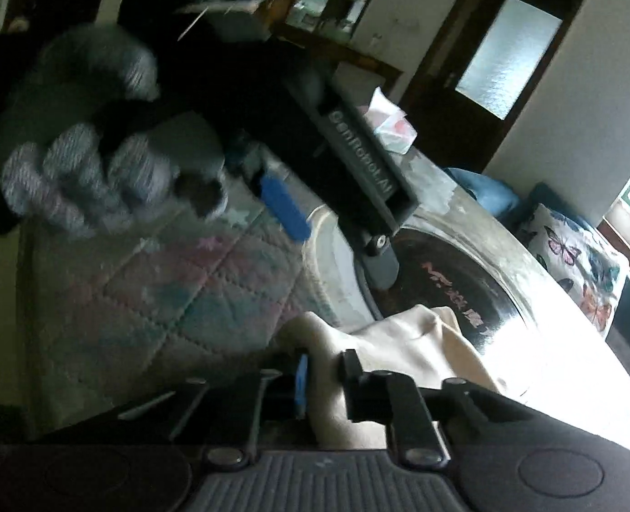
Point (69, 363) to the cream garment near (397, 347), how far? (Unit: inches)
The distance is about 7.4 in.
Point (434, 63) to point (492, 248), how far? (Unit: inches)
The distance is about 89.8 in.
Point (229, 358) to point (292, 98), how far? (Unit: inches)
The distance is about 5.4 in.
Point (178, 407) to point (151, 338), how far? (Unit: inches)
The distance is about 4.3 in.
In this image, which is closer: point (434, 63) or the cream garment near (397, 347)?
It's the cream garment near (397, 347).
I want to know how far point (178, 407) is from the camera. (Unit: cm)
The camera is 7.2 cm from point (178, 407).
